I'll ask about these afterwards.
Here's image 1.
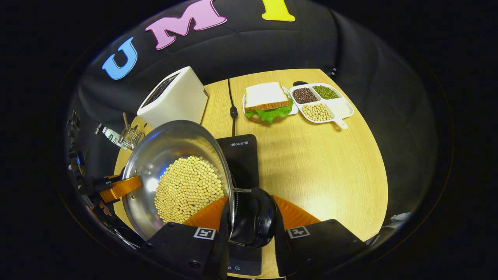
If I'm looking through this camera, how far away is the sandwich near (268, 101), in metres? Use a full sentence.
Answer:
From the lens, the sandwich near (268, 101) is about 0.273 metres away.
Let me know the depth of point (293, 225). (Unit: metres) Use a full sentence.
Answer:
The camera is separated from point (293, 225) by 0.070 metres.
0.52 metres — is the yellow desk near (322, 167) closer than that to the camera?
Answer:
yes
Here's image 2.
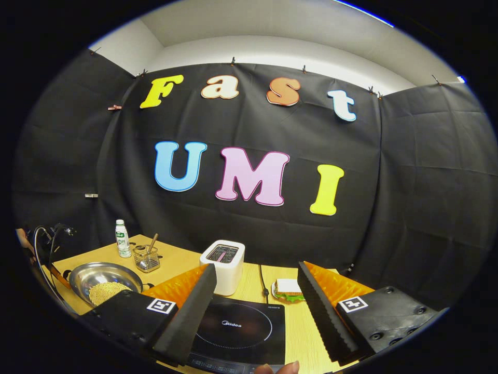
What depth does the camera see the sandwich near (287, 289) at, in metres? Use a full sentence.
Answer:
Relative to the camera, the sandwich near (287, 289) sits at a depth of 0.462 metres.
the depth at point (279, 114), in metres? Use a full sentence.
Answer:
The depth of point (279, 114) is 0.887 metres.
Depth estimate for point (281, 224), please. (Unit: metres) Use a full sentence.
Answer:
The depth of point (281, 224) is 0.870 metres.
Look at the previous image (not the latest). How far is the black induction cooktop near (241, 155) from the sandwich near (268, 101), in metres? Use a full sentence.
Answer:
Measured in 3D, the distance from the black induction cooktop near (241, 155) to the sandwich near (268, 101) is 0.155 metres.
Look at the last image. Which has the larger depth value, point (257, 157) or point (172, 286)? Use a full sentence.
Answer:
Ranking point (257, 157) and point (172, 286) by depth, the farther comes out as point (257, 157).
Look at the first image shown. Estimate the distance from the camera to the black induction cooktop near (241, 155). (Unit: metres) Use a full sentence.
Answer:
The distance between the camera and the black induction cooktop near (241, 155) comes out to 0.226 metres.
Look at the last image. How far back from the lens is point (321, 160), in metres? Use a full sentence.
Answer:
From the lens, point (321, 160) is about 0.867 metres away.
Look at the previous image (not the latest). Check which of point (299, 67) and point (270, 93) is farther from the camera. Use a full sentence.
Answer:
Out of point (299, 67) and point (270, 93), the one further from the camera is point (299, 67).
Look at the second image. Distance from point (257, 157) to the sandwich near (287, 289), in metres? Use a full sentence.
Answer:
The actual distance between the sandwich near (287, 289) and point (257, 157) is close to 0.721 metres.
